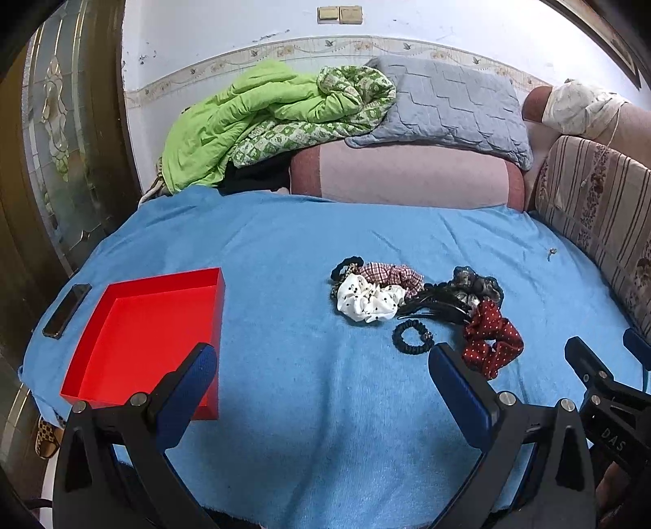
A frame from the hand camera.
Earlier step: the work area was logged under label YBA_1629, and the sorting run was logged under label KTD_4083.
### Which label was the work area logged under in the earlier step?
YBA_1629

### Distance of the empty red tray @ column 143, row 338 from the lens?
around 0.266 meters

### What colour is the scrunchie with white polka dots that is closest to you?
It is dark red.

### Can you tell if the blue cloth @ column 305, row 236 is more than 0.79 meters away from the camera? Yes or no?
no

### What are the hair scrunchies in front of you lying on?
They are lying on a blue cloth.

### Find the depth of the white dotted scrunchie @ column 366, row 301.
around 0.298 meters

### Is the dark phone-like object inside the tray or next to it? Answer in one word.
Next

